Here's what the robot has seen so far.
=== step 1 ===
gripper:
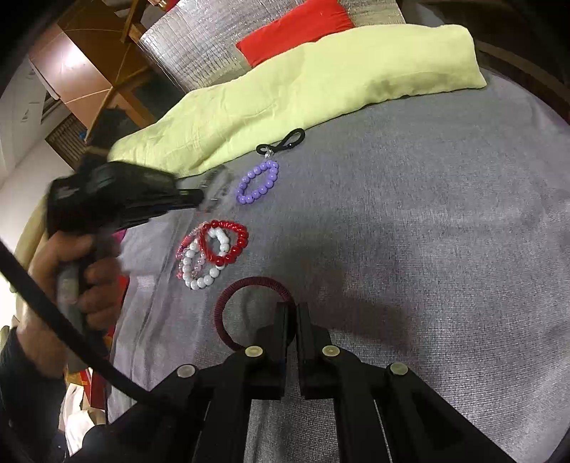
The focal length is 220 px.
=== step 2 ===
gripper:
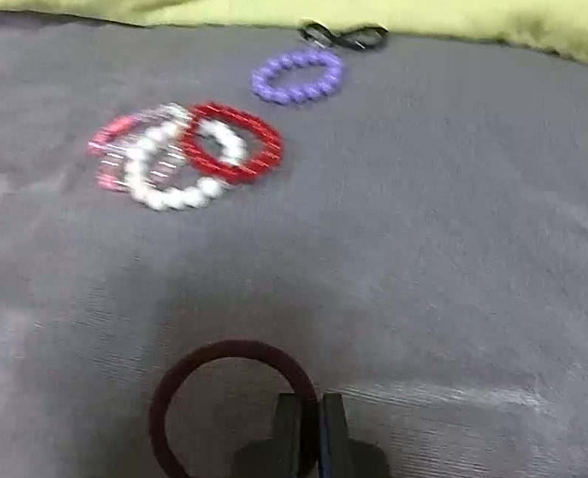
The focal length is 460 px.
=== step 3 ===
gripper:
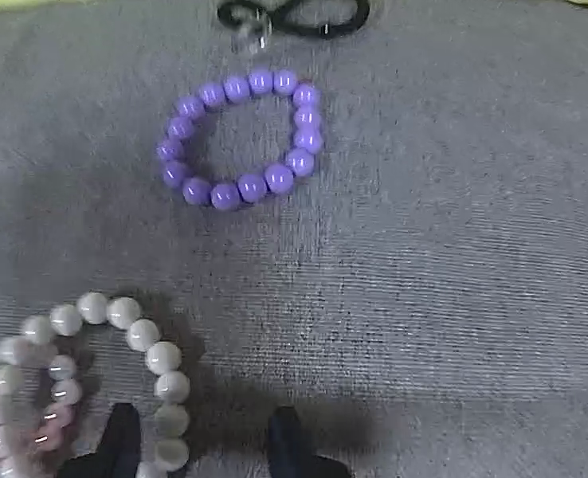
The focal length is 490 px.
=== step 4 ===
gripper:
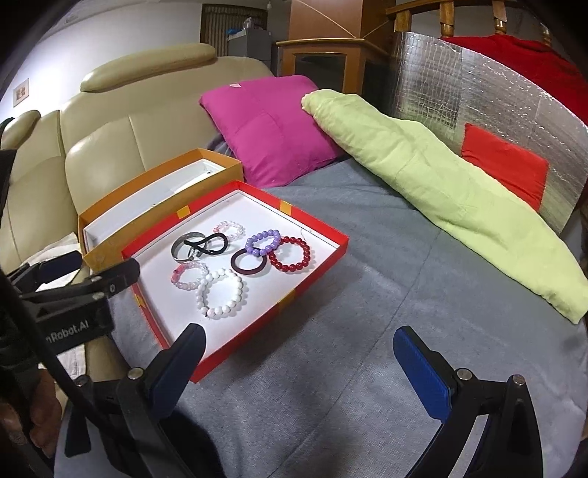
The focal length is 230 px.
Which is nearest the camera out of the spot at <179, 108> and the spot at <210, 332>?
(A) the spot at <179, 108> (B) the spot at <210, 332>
B
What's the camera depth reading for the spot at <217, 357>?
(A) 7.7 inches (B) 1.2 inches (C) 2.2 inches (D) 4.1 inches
A
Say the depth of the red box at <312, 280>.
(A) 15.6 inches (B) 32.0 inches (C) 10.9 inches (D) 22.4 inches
C
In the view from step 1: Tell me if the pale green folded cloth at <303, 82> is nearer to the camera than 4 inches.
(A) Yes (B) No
B
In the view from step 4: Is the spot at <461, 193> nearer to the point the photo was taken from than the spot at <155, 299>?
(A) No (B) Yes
A
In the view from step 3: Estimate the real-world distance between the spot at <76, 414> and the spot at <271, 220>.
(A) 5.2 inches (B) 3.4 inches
B
